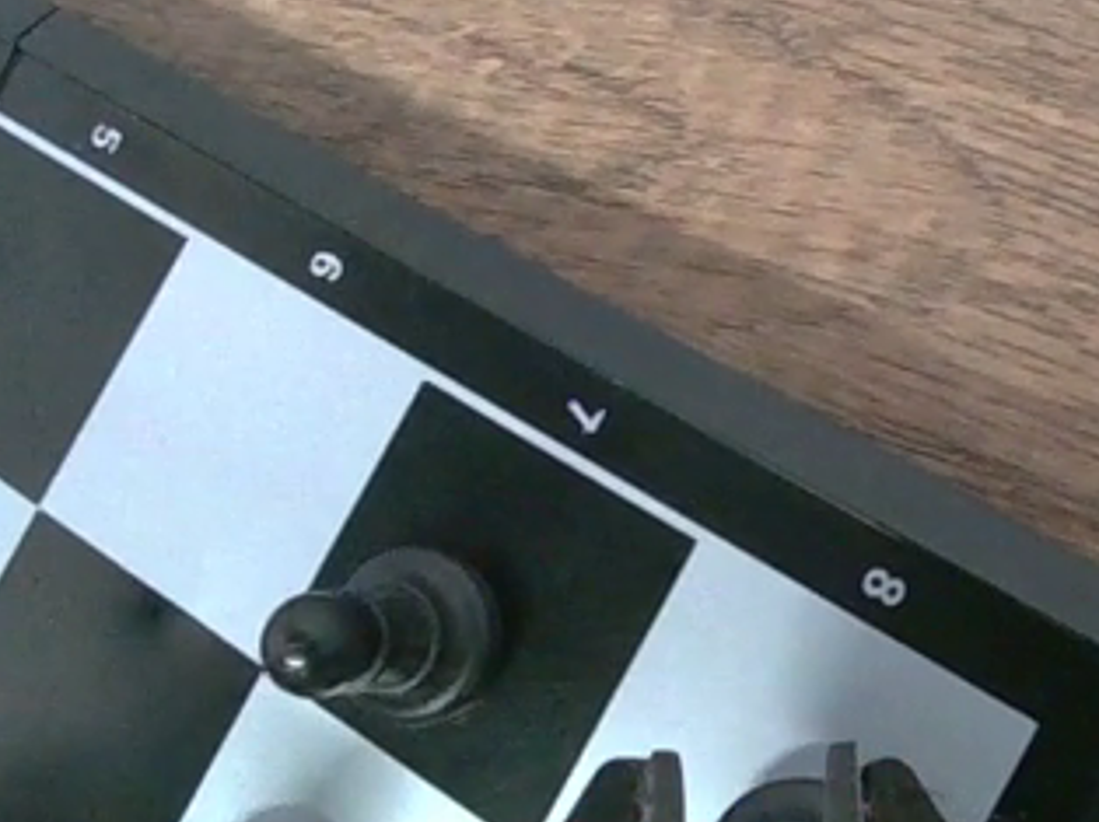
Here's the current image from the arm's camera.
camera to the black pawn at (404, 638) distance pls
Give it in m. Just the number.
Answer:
0.115
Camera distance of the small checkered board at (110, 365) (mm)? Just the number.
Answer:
141
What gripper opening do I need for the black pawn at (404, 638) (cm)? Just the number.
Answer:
1.4
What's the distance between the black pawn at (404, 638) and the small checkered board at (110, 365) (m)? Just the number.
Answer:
0.050
